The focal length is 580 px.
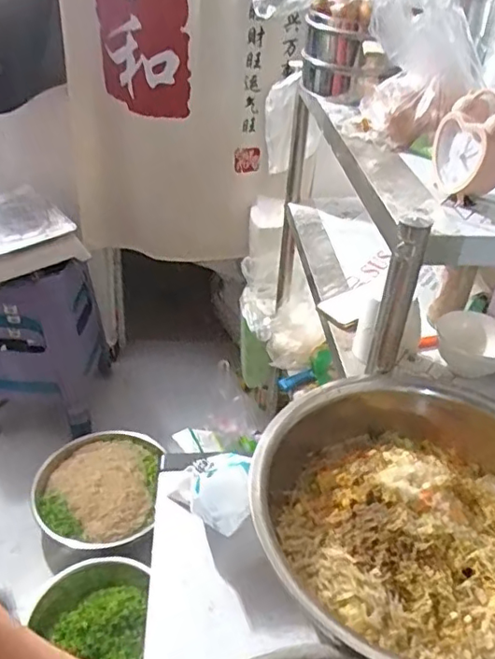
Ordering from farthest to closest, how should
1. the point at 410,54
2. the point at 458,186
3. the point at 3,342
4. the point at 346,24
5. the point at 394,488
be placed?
1. the point at 3,342
2. the point at 346,24
3. the point at 410,54
4. the point at 458,186
5. the point at 394,488

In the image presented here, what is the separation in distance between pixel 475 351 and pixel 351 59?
0.625m

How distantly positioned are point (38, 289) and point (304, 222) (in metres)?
0.776

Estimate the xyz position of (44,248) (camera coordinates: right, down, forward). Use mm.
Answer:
(-545, -217, 1569)

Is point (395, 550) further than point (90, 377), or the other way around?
point (90, 377)

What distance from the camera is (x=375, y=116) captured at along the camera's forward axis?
94.0 cm

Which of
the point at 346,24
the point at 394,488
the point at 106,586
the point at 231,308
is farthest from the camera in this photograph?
the point at 231,308

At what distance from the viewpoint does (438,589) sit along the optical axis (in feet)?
1.952

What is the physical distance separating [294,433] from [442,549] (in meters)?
0.214

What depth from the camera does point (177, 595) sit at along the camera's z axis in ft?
2.360

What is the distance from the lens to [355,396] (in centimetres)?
76.1

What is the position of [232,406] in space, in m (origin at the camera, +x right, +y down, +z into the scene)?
(-0.049, 0.244, 1.852)

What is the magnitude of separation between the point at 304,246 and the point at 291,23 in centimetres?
73.9

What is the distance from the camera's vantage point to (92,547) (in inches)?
60.13

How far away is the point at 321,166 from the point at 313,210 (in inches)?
16.52

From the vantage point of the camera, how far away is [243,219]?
6.483 ft

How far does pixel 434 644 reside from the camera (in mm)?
563

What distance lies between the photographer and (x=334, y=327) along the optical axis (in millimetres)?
1056

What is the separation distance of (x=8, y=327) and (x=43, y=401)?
31.3 centimetres

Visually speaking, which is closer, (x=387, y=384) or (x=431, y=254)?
(x=431, y=254)

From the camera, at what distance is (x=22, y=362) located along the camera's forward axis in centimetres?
179.0

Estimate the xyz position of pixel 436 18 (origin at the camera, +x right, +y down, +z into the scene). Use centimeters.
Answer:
(28.2, -46.4, 85.9)

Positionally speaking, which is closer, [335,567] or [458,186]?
[335,567]
